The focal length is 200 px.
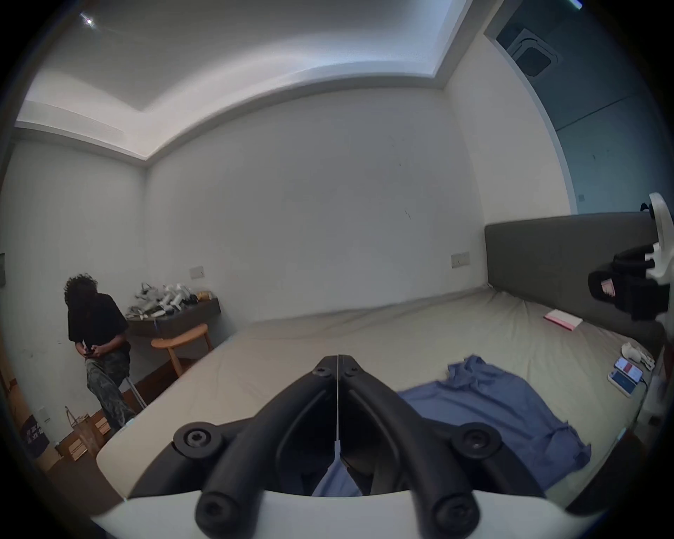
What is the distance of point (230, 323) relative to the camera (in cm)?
153.5

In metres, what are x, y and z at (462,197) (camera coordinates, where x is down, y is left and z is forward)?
(-0.579, -0.987, 1.306)

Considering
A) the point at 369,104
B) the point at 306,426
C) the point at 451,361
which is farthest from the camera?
the point at 369,104

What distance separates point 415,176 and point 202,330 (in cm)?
187.8

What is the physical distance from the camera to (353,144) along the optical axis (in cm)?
131.5

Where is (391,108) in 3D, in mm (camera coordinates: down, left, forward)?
(-1335, -445, 1255)

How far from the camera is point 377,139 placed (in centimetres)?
129.9

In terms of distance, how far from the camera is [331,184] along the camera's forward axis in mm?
1360

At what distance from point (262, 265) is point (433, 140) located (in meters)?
1.694

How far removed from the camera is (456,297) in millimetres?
1276

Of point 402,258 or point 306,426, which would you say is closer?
point 306,426

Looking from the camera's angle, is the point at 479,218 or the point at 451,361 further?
the point at 479,218

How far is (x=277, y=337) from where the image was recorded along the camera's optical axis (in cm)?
114.2

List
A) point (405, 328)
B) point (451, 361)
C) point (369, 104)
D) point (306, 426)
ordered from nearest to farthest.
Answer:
point (306, 426) → point (451, 361) → point (405, 328) → point (369, 104)

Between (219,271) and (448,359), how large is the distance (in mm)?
1681

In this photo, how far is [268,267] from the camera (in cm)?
145.5

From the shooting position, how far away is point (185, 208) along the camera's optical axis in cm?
144.1

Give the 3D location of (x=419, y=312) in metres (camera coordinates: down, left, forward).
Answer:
(0.267, -0.522, 1.185)

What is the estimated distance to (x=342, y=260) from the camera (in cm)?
141.8

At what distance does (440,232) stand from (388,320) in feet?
2.549

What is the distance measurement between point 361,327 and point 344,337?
0.440 ft

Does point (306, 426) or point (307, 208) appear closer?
point (306, 426)

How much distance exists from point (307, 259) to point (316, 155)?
794mm
